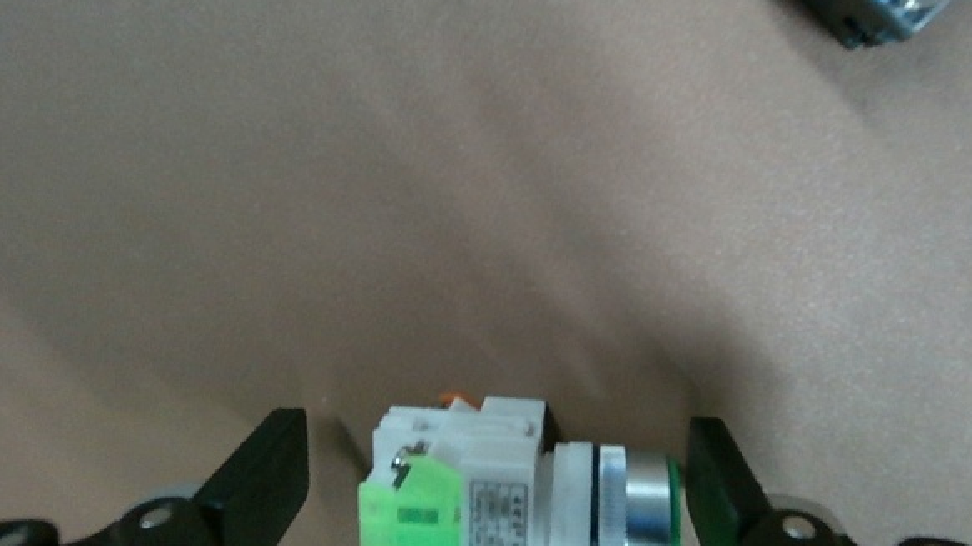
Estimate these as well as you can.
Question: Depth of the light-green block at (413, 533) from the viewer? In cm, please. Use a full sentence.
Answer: Relative to the camera, the light-green block at (413, 533) sits at a depth of 12 cm.

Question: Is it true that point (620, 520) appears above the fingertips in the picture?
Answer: No.

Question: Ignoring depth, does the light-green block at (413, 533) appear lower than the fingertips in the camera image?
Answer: Yes.

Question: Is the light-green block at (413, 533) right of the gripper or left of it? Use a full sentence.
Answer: In the photo, the light-green block at (413, 533) is found to the left of the gripper.

